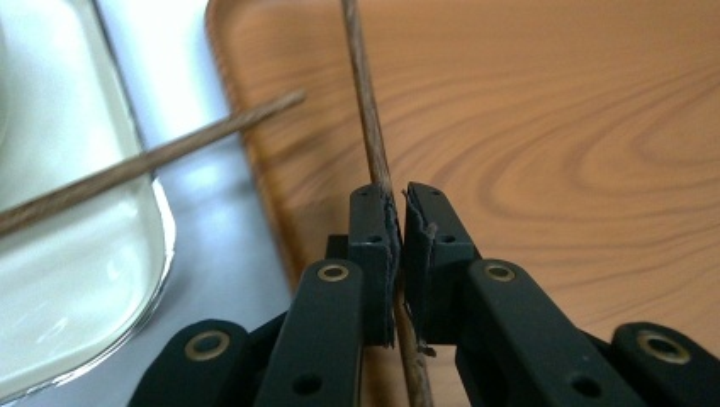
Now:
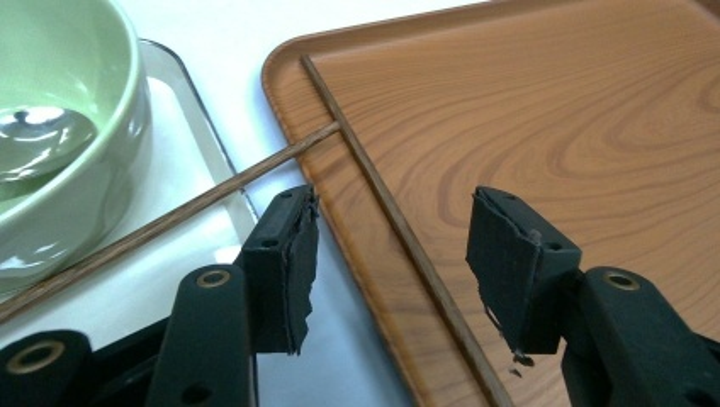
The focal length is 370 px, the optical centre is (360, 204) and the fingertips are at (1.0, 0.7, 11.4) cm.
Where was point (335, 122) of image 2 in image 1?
[299, 90]
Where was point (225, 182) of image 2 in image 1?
[124, 163]
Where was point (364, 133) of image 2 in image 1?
[339, 107]
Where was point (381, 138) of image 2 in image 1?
[360, 117]
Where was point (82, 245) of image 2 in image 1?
out of view
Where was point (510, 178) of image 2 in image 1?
[516, 187]
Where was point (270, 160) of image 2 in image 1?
[198, 136]
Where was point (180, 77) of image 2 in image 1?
[86, 1]
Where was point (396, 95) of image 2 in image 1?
[385, 63]
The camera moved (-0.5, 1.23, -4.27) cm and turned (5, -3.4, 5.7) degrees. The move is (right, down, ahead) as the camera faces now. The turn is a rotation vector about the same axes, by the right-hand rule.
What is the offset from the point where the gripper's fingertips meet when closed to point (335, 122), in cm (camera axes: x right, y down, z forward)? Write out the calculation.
Match in image 1: (299, 90)
Lens distortion: small
With the camera's turn undone = (299, 90) rotated by (-5, 3.4, -5.7) degrees = (313, 131)
Parallax in x = 313 − 335 = -22 px
Pixels from centre = 313 − 360 = -47 px
Depth = (focal length × move right − pixels from centre × move ahead) / parallax = (370 × (-0.5) − (-47) × (-4.27)) / (-22) = (-185 − 200.69) / (-22) = -385.69 / (-22) = 17.5 cm
Right of the camera = (x − centre x) × depth / focal length = (335 − 360) × 17.5 / 370 = -1.2 cm
Down from the camera = (y − centre y) × depth / focal length = (122 − 204) × 17.5 / 370 = -3.9 cm
From the fingertips = (right, down, depth) − fingertips = (-1.2, -3.9, 17.5) − (1.0, 0.7, 11.4) = (-2.2, -4.6, 6.1) cm
Between the fingers? no
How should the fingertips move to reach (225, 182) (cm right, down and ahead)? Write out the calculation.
Match in image 1: (124, 163)
Lens distortion: small
With the camera's turn undone = (124, 163) rotated by (-5, 3.4, -5.7) degrees = (153, 218)
Parallax in x = 153 − 225 = -72 px
Pixels from centre = 153 − 360 = -207 px
Depth = (focal length × move right − pixels from centre × move ahead) / parallax = (370 × (-0.5) − (-207) × (-4.27)) / (-72) = (-185 − 883.89) / (-72) = -1068.89 / (-72) = 14.8 cm
Right of the camera = (x − centre x) × depth / focal length = (225 − 360) × 14.8 / 370 = -5.4 cm
Down from the camera = (y − centre y) × depth / focal length = (182 − 204) × 14.8 / 370 = -0.9 cm
From the fingertips = (right, down, depth) − fingertips = (-5.4, -0.9, 14.8) − (1.0, 0.7, 11.4) = (-6.4, -1.6, 3.4) cm
Between the fingers? no
